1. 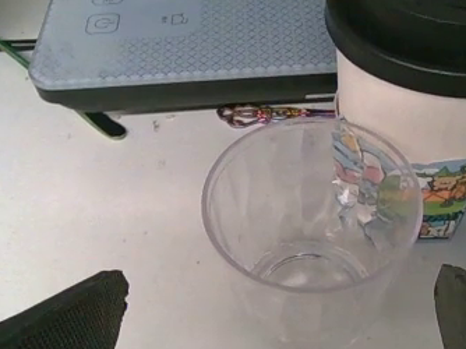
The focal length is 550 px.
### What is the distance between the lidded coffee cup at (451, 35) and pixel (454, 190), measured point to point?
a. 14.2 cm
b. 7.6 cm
b

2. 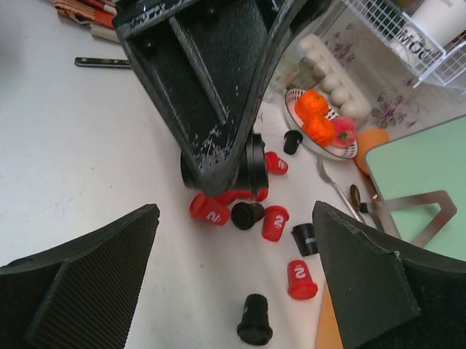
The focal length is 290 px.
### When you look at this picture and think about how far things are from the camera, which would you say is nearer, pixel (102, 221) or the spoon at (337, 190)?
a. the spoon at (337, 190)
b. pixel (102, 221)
b

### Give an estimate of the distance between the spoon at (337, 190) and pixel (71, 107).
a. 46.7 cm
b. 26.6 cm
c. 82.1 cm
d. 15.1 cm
a

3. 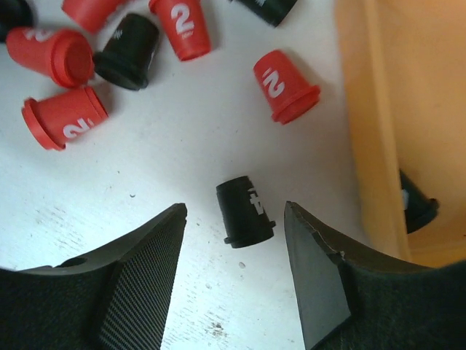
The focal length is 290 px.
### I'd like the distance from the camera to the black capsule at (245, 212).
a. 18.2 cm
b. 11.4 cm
a

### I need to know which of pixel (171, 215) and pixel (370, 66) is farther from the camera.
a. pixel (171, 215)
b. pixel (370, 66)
b

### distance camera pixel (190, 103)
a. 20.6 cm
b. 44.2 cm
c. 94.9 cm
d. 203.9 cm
a

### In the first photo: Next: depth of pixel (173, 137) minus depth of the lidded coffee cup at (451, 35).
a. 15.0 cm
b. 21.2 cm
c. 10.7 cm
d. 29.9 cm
a

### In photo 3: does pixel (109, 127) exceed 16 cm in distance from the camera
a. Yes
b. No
a

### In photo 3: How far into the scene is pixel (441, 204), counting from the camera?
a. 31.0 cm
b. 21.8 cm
b

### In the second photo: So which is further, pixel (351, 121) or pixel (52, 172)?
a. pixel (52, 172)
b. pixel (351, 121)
b

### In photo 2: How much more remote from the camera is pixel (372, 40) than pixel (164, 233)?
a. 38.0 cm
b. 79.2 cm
a

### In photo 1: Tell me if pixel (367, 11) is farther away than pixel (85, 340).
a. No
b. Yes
b

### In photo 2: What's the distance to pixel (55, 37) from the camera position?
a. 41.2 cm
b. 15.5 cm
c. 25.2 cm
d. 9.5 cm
a

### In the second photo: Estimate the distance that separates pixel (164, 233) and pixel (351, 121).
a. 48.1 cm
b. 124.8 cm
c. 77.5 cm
a

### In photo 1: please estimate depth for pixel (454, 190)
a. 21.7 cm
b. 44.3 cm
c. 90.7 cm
a

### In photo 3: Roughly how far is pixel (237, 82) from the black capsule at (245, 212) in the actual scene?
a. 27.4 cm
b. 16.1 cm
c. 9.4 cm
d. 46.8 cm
c

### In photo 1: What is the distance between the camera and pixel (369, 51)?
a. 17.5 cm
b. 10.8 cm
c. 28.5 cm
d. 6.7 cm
a

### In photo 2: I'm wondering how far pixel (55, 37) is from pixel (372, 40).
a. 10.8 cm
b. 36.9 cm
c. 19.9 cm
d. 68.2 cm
d

